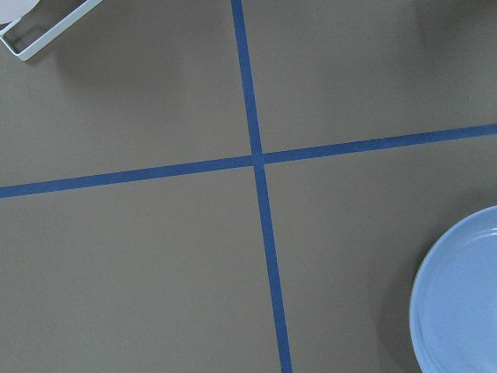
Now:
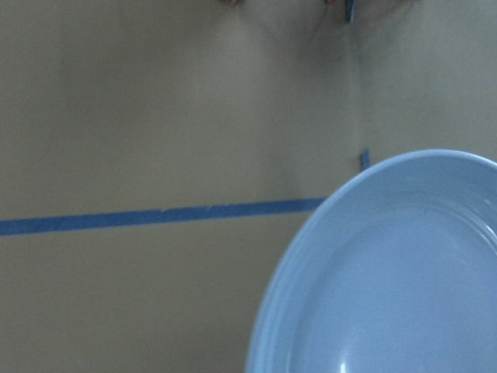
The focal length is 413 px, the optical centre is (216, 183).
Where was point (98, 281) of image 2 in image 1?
[459, 178]
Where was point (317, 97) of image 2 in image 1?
out of view
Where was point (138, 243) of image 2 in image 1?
[485, 149]
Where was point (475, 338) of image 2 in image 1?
out of view
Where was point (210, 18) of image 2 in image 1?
out of view
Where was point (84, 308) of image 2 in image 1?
[452, 197]
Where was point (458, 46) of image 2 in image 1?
out of view
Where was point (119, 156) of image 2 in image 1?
[464, 86]
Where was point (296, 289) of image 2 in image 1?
out of view
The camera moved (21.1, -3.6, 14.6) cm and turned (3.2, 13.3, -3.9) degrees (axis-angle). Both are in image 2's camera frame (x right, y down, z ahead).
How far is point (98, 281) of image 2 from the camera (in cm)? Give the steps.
Match in image 1: (459, 178)
Lens distortion: small
Without the rotation = (459, 178) rotated by (-3.2, -13.3, 3.9) degrees = (343, 212)
Shift in x = 343 - 98 = 245 px
Pixels from centre = 343 - 216 = 127 px
Depth = (focal length · move right - pixels from centre · move ahead) / shift = (413 · 21.1 - 127 · 14.6) / 245 = (8714.3 - 1854.2) / 245 = 6860.1 / 245 = 28.0 cm
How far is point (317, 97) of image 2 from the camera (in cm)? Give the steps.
Match in image 1: out of view, so can't triangulate
Depth ≈ 33.4 cm
